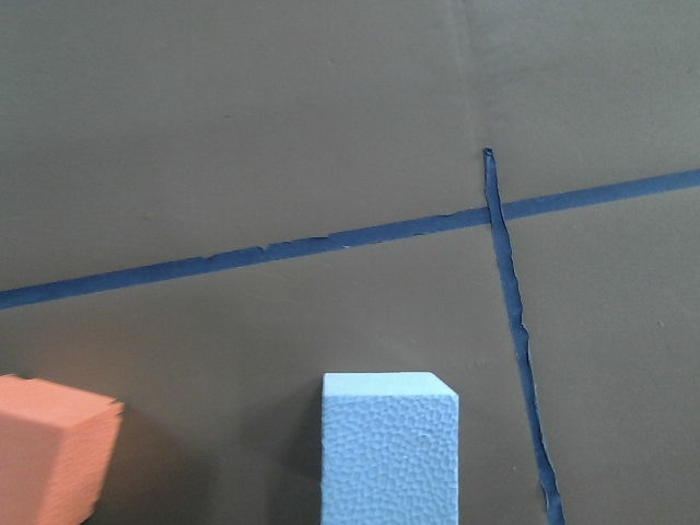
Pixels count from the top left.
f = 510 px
the spot at (428, 30) distance to camera: 29.5 centimeters
the spot at (46, 43) z-depth: 28.5 centimeters
estimated 3D distance, the spot at (428, 30) to the spot at (599, 237): 15.5 centimeters
the spot at (361, 76) depth estimate: 29.1 centimeters
line length the spot at (46, 43) to the spot at (370, 251): 21.7 centimeters
